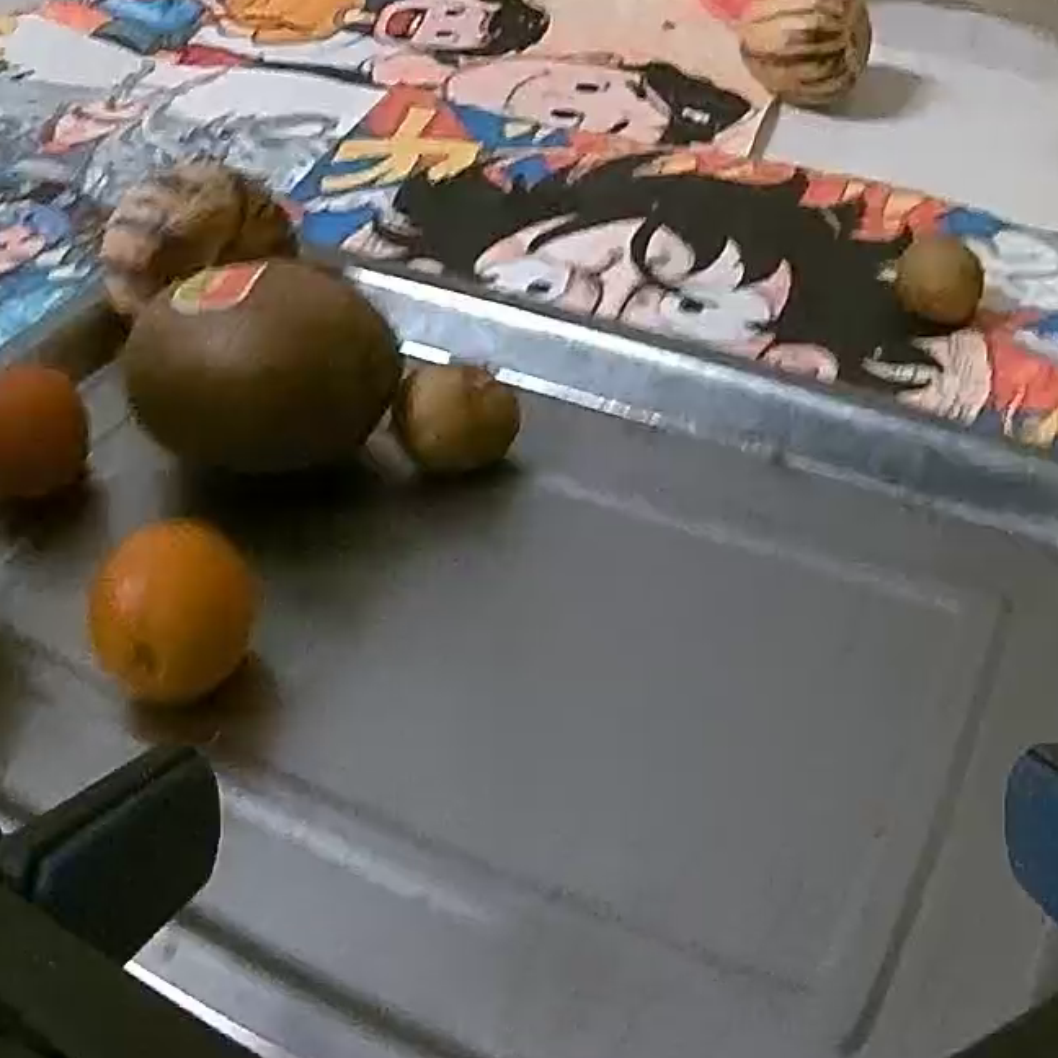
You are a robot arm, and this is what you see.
The span of the small brown fruit near x=456, y=422 from edge to edge is 3 cm.
Looking at the small brown fruit near x=456, y=422 and the tray near x=611, y=753, the camera sits closer to the tray.
